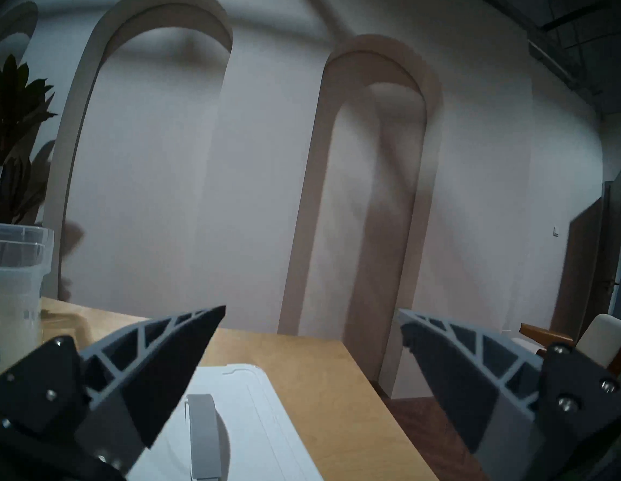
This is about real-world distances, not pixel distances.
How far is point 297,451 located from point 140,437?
26.1 cm

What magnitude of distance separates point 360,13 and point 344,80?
40.4cm

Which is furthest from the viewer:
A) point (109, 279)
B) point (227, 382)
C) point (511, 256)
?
point (511, 256)

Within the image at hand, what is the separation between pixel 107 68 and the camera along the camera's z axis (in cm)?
124.5

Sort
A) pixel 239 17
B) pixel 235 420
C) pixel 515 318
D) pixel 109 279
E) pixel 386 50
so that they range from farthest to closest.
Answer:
pixel 515 318, pixel 386 50, pixel 109 279, pixel 239 17, pixel 235 420

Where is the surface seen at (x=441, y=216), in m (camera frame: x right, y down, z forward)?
(0.808, -0.144, 1.575)

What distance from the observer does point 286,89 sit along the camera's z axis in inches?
51.62

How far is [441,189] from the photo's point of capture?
1.562 metres

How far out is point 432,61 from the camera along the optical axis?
149.1 cm

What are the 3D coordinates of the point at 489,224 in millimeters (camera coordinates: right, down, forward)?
(1212, -108, 1673)

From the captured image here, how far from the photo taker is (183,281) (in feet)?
4.729

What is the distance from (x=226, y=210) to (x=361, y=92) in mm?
1134

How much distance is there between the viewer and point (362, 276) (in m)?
1.705

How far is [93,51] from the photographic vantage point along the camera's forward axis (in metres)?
1.117

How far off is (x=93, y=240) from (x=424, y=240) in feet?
6.282

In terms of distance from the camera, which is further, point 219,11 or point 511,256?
point 511,256

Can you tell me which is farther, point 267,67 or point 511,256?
point 511,256

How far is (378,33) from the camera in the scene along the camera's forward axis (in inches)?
54.95

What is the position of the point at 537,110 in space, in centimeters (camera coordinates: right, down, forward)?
(209.9, -119.9, 202.0)

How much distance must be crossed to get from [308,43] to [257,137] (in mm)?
605

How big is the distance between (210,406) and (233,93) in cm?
138.4

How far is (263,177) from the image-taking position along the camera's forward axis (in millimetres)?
1327

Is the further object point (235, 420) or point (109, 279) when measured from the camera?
point (109, 279)
